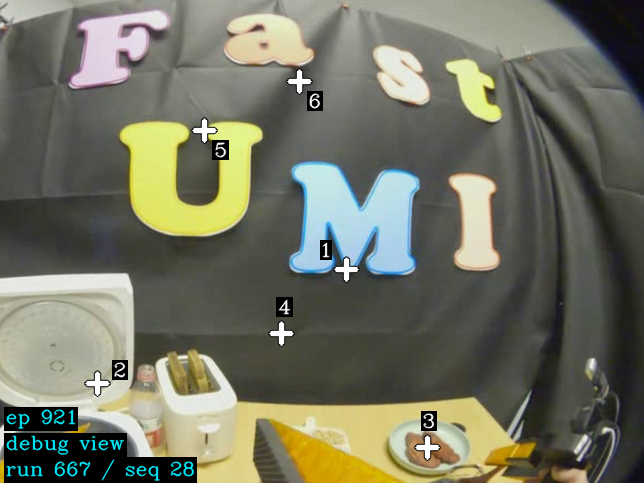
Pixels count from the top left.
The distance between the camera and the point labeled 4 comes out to 36 in.
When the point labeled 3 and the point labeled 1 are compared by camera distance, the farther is the point labeled 1.
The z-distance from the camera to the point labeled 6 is 37 in.
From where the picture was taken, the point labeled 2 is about 17 in away.
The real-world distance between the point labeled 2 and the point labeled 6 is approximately 40 in.
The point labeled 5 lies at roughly 35 in from the camera.
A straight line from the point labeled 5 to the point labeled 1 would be 23 in long.
